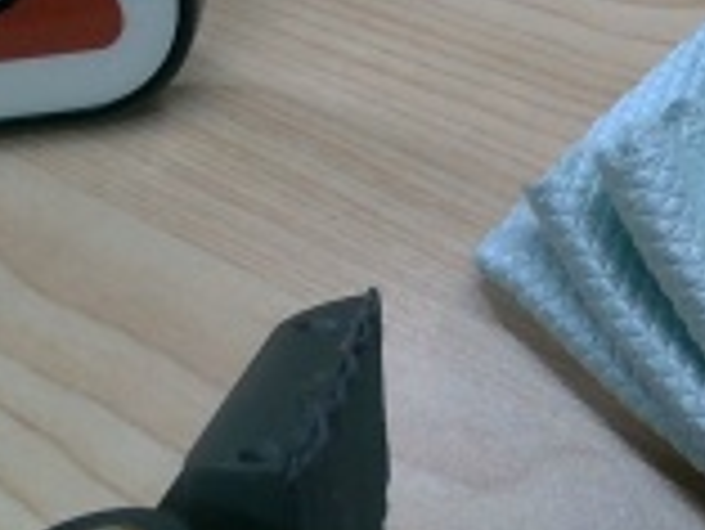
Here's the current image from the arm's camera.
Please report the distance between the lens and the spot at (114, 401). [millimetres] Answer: 162 mm
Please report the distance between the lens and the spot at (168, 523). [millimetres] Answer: 70 mm
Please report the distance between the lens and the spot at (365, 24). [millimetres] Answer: 192 mm
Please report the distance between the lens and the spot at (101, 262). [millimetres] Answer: 177 mm
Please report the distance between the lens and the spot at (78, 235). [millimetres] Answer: 181 mm
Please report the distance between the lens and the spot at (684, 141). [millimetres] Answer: 130 mm
